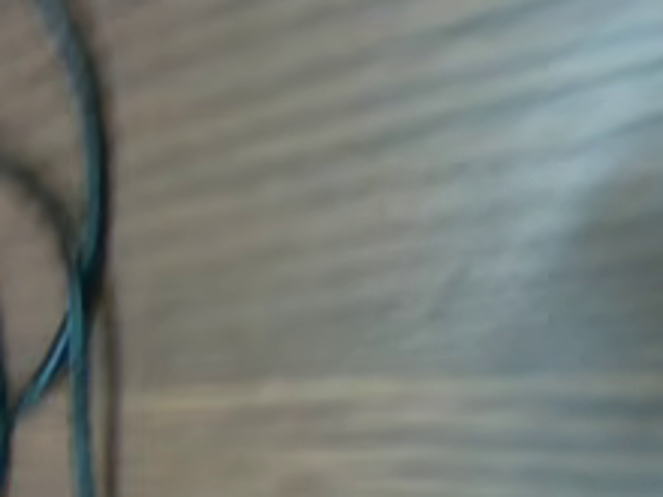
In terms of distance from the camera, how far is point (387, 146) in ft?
0.737

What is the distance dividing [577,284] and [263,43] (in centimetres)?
9.0

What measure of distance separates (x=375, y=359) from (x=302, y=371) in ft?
0.065

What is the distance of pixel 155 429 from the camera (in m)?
0.269

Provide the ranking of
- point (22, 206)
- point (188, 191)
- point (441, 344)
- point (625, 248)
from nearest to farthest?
point (625, 248)
point (441, 344)
point (188, 191)
point (22, 206)

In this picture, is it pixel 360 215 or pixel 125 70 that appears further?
pixel 125 70

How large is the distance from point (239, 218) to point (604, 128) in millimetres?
91

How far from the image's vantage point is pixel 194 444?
264 mm

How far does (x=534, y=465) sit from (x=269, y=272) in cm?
7.9

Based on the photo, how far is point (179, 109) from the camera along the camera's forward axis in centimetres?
24.7

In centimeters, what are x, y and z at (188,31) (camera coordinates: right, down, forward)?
(-3.1, -5.0, 24.2)

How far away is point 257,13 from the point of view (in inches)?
9.17

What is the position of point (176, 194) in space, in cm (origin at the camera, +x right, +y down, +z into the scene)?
(-3.6, -1.3, 25.2)

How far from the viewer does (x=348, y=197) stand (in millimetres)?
231

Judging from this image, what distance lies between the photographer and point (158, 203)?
0.255 m

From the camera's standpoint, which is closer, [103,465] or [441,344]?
[441,344]

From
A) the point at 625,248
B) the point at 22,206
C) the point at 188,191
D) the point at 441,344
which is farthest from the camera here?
the point at 22,206

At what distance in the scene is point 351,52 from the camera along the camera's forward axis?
0.224 meters

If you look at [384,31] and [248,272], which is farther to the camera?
[248,272]

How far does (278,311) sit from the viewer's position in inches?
9.66

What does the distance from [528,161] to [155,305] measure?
0.345ft

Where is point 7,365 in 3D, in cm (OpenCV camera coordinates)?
(-8.5, 3.2, 28.6)

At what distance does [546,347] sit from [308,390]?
62 millimetres
